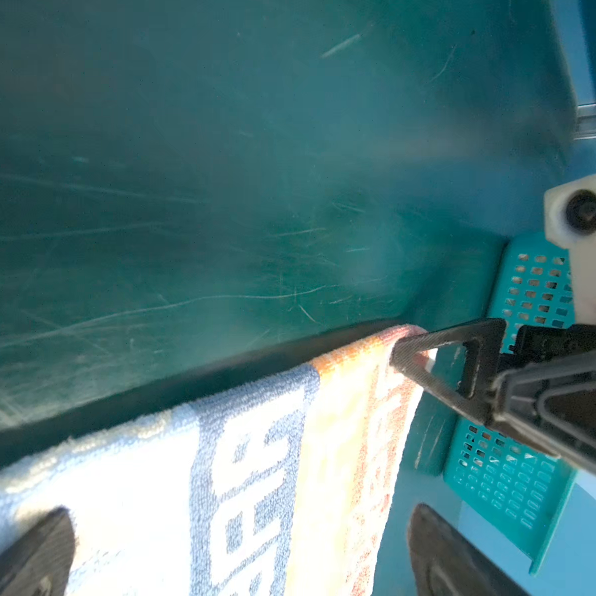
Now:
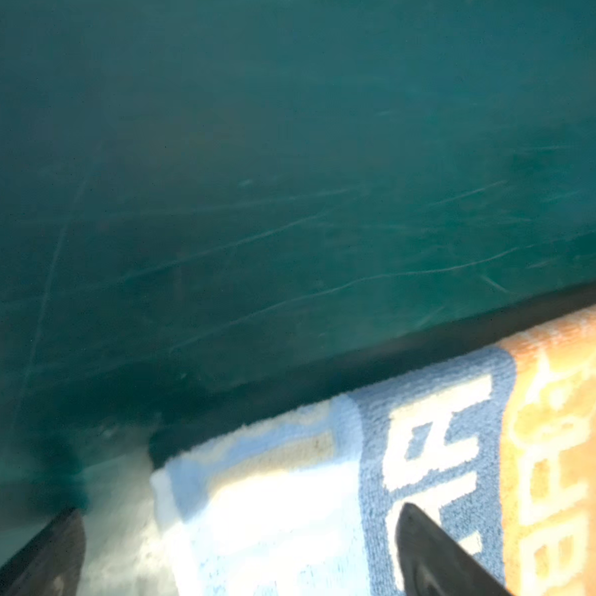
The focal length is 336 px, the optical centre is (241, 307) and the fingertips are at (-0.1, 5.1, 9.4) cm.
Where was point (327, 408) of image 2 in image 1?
[168, 418]
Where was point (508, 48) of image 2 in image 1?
[342, 112]
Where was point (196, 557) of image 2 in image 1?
out of view
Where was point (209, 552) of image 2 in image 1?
out of view
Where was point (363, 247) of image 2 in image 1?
[207, 265]
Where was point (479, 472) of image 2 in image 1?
[286, 469]
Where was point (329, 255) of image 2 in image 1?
[172, 267]
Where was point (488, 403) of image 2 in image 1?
[296, 411]
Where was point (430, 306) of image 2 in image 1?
[259, 329]
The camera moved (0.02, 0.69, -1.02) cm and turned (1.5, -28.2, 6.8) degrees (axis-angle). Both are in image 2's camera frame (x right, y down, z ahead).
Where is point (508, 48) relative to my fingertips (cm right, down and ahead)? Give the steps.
In image 1: (342, 112)
Lens distortion: small, but non-square pixels can throw off triangulation
Depth by eye: about 11.5 cm
Right of the camera: about 9.1 cm
Down from the camera: about -8.3 cm
From the fingertips = (right, down, depth) - fingertips = (9.1, -8.3, 11.5) - (-0.1, 5.1, 9.4) = (9.2, -13.4, 2.1) cm
Between the fingers? no
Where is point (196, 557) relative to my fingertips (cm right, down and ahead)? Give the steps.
In image 1: out of view, so can't triangulate
Depth by eye: about 10.5 cm
Right of the camera: about -1.4 cm
Down from the camera: about 7.3 cm
From the fingertips = (right, down, depth) - fingertips = (-1.4, 7.3, 10.5) - (-0.1, 5.1, 9.4) = (-1.3, 2.2, 1.1) cm
Between the fingers? no
